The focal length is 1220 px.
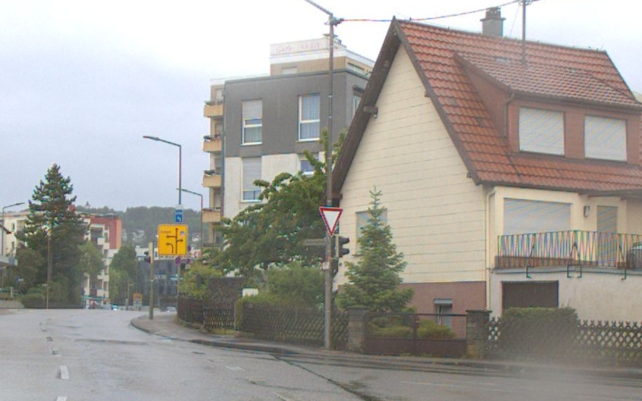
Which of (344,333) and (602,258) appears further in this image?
(602,258)

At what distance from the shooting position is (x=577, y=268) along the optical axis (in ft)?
99.7

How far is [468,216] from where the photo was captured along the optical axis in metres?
33.8

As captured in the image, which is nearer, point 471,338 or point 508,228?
point 471,338

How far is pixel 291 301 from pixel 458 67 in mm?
8108

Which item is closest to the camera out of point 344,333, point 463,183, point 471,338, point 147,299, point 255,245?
point 471,338

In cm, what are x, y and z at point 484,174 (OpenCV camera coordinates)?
(435, -63, 3288)

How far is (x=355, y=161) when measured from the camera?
38.7 meters

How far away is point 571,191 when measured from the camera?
3449cm

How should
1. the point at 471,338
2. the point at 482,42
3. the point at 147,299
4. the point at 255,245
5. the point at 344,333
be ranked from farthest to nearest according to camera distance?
the point at 147,299, the point at 255,245, the point at 482,42, the point at 344,333, the point at 471,338

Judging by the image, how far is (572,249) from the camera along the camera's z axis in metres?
34.3

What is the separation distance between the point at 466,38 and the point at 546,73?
2592 millimetres

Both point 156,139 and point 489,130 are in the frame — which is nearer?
point 489,130

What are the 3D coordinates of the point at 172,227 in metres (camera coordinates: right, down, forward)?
(-7.56, 1.28, 62.16)

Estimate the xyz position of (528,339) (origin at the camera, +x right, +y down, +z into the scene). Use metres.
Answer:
(4.82, 3.08, 28.59)

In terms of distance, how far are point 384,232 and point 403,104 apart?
17.8 ft

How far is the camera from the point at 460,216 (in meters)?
34.1

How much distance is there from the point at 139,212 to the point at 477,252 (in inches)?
1243

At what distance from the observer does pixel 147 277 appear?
62.1 m

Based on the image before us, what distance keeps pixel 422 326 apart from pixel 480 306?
2.07 m

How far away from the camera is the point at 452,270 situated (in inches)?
1347

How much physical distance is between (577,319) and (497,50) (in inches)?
418

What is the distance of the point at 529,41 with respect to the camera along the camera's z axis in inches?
1533
